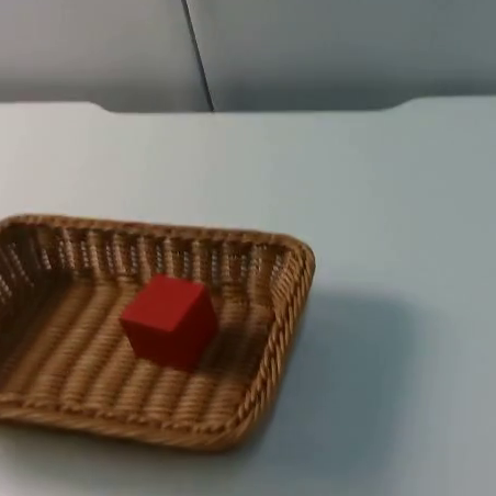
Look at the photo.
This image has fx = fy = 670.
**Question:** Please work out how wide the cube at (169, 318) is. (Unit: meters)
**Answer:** 0.073

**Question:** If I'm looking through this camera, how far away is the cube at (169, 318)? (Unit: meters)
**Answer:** 0.504

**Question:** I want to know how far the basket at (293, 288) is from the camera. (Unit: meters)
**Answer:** 0.501

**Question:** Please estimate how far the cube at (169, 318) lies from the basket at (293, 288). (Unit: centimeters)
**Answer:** 9.6

